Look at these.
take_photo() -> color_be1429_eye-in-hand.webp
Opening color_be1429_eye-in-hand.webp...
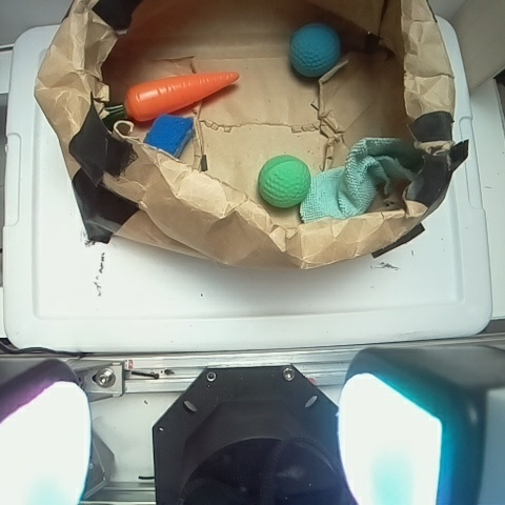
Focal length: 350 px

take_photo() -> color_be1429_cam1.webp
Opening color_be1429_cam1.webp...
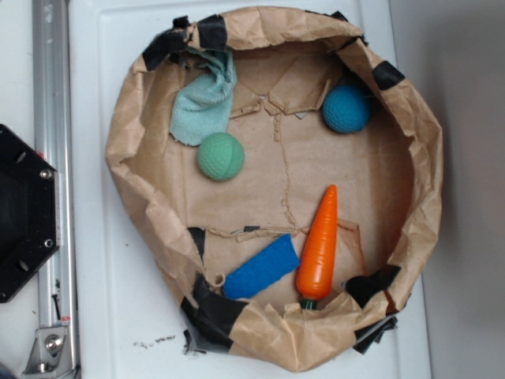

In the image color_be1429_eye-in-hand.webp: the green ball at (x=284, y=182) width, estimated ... 4.1 cm
